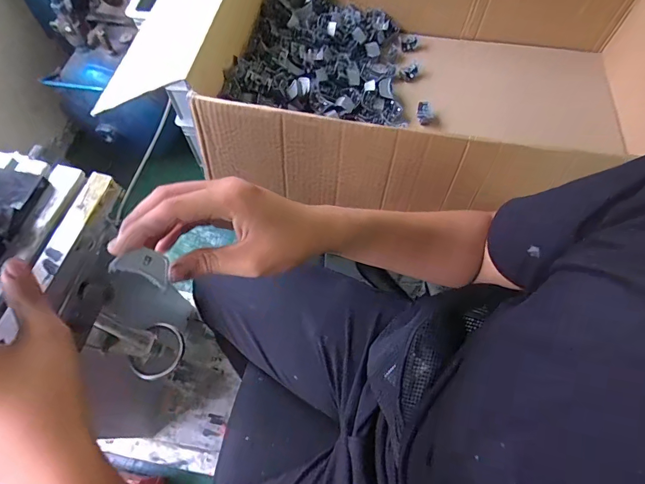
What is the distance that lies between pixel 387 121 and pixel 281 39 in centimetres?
23.0

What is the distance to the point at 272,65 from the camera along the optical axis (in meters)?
0.61

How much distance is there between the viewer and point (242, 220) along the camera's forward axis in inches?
10.84

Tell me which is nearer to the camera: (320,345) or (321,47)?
(320,345)

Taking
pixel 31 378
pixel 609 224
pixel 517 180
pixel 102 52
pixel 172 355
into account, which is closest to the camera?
pixel 31 378

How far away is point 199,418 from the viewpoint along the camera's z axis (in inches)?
36.87

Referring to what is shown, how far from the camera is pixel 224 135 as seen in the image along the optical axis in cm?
49.4

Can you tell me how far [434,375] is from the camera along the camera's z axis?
39.4 cm

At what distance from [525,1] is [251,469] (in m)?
0.93

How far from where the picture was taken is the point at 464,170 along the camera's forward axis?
0.47 m

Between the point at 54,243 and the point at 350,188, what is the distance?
0.34 m

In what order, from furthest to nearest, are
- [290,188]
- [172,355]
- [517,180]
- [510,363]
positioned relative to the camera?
[172,355] → [290,188] → [517,180] → [510,363]

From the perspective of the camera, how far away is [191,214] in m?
0.26

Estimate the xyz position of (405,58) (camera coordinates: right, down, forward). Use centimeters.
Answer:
(16.2, -36.0, 74.1)

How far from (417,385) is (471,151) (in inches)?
10.69

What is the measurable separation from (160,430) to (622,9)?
1.32 meters

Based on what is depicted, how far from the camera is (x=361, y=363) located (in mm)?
529

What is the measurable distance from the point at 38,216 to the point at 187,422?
30.33 inches

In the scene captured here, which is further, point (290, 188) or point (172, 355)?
point (172, 355)

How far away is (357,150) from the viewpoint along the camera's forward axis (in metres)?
0.48

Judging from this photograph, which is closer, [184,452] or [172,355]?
[172,355]

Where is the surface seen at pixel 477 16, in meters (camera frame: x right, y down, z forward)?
(0.316, -0.460, 0.772)

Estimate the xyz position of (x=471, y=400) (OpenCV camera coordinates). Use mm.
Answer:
(126, 134, 319)
